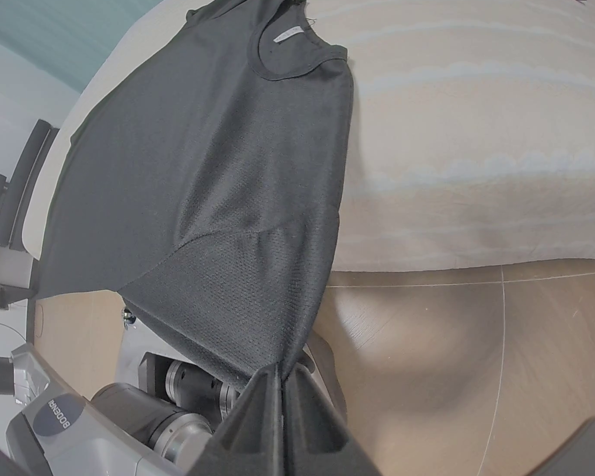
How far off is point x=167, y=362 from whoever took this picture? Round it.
about 15 inches

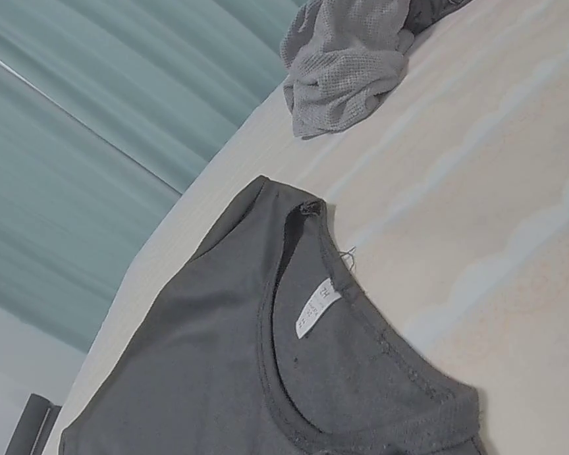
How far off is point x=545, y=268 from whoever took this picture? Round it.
about 4 inches

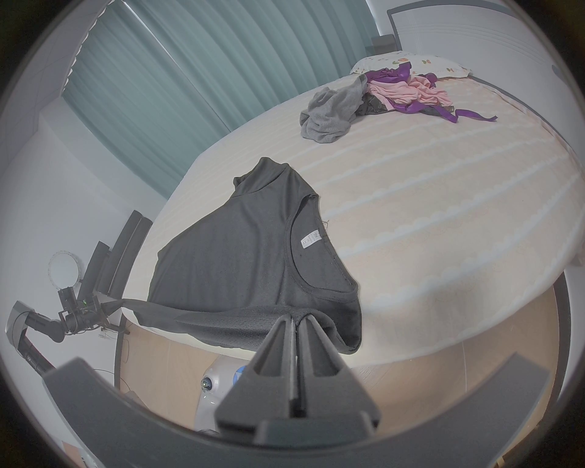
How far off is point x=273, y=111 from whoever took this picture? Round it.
about 36 inches

